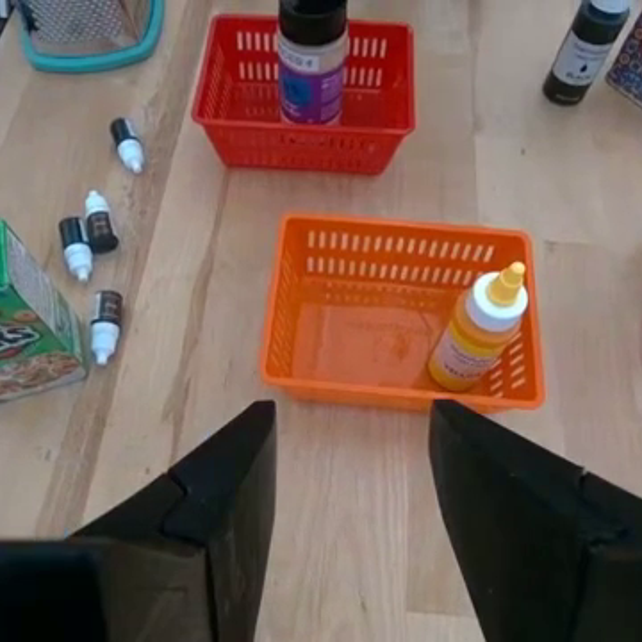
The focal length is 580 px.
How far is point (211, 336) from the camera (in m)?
0.384
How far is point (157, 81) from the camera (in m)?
0.490
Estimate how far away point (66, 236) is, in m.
0.399
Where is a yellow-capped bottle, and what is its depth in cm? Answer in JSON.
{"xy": [480, 329], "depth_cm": 29.0}
